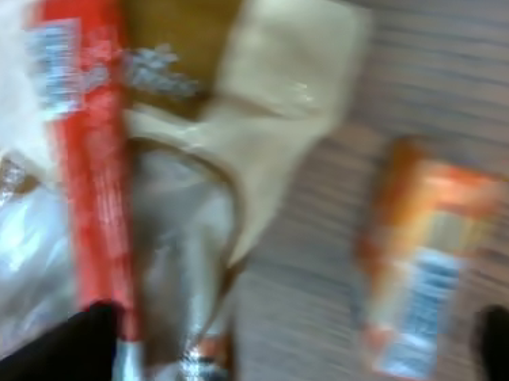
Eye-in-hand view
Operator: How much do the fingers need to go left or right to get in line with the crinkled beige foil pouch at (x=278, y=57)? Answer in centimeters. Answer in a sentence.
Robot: Relative to the jaws, the side-to-side position of the crinkled beige foil pouch at (x=278, y=57) is 1.0 cm to the left.
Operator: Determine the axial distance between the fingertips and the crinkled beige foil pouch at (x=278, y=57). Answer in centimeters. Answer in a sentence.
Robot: The remaining forward travel before the fingers are even with the crinkled beige foil pouch at (x=278, y=57) is 9.5 cm.
